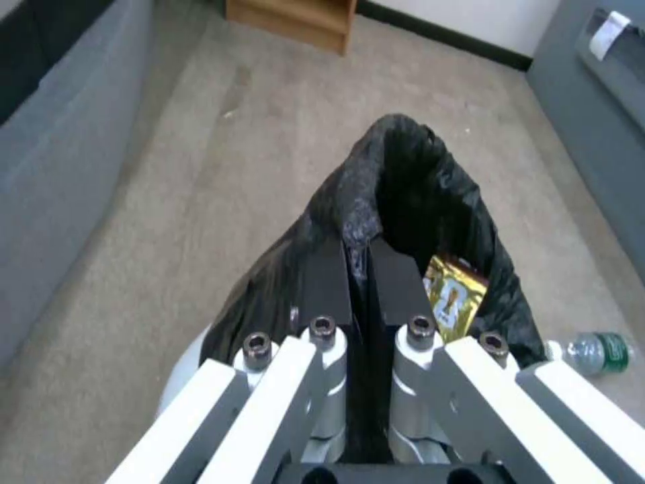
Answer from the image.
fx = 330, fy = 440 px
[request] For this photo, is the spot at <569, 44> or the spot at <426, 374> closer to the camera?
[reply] the spot at <426, 374>
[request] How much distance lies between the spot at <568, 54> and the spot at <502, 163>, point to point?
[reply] about 509 mm
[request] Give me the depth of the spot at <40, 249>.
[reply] about 431 mm
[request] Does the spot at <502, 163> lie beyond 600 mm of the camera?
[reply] yes
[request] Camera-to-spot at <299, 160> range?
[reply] about 777 mm
